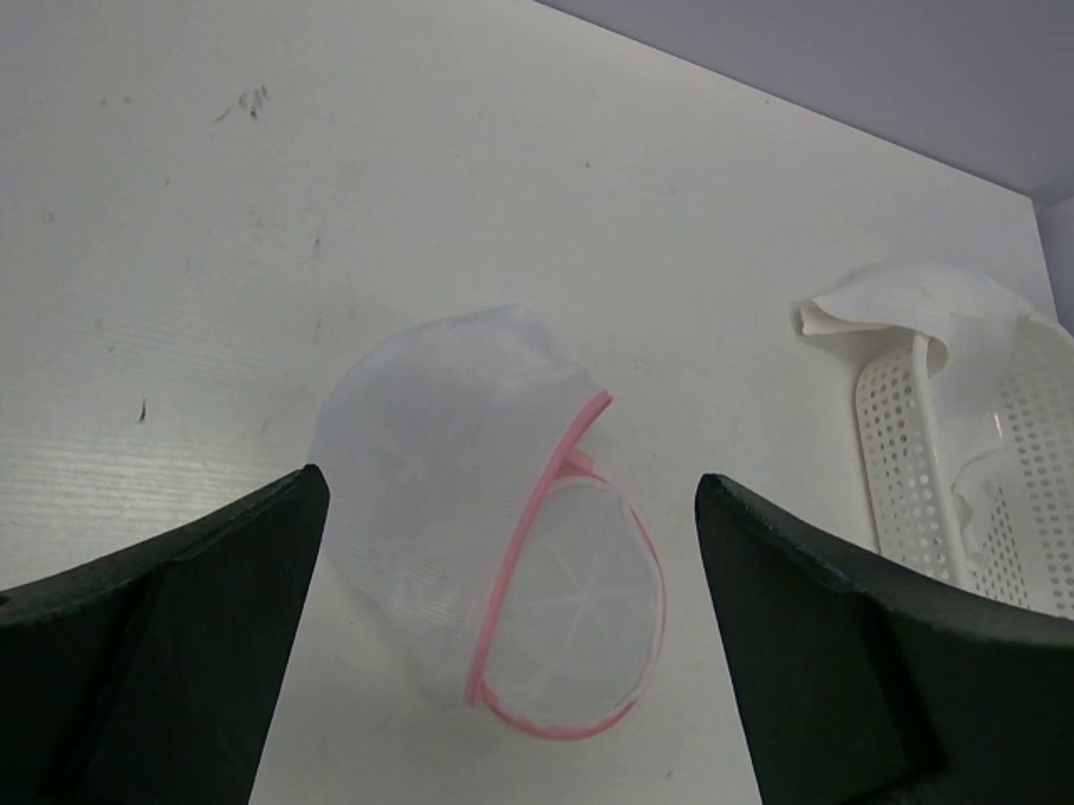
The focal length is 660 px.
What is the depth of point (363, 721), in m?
0.361
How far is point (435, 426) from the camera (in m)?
0.420
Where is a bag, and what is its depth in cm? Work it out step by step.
Pixel: (504, 535)
Edges: (423, 326), (548, 737)
Span in pixels = √((548 − 423)² + (737 − 326)²) = 430 px
Physical span ≈ 27.0 cm
Distance from the camera = focal length × physical span / span in pixels = 660 × 27.0 / 430 = 41.4 cm
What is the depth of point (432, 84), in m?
0.482
